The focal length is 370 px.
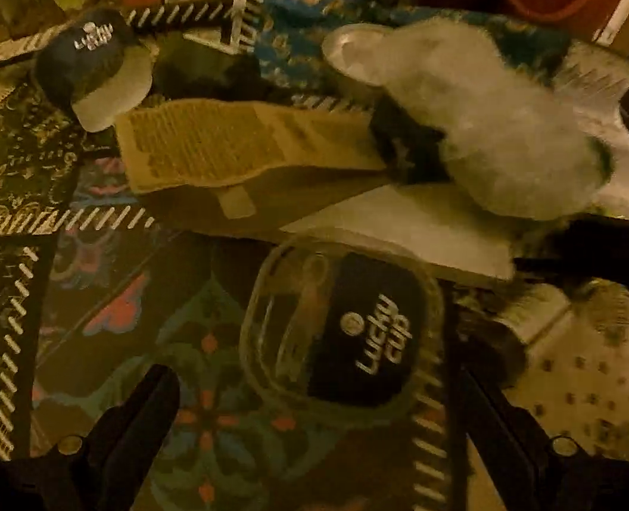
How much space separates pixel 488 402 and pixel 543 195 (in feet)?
0.230

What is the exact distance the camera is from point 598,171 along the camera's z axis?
99 mm

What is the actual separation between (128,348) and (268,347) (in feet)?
0.200

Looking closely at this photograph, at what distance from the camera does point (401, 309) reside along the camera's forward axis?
14.3 cm

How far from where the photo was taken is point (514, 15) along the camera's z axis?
20.5cm

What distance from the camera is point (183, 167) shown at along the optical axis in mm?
107

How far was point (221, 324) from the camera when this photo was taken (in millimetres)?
145

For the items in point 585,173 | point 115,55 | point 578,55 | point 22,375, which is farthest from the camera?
point 578,55

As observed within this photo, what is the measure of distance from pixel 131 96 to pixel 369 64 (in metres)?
0.144

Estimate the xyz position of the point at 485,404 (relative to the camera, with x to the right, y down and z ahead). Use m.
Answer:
(0.046, 0.040, 0.085)

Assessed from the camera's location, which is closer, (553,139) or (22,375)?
(553,139)

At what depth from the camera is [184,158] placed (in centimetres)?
10.8

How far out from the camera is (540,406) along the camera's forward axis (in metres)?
0.134

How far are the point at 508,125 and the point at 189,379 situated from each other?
15.0cm

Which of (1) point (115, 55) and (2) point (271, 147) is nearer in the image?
(2) point (271, 147)

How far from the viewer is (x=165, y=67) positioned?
177 millimetres

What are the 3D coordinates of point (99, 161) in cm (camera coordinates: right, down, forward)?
(-12.3, -5.5, 18.0)
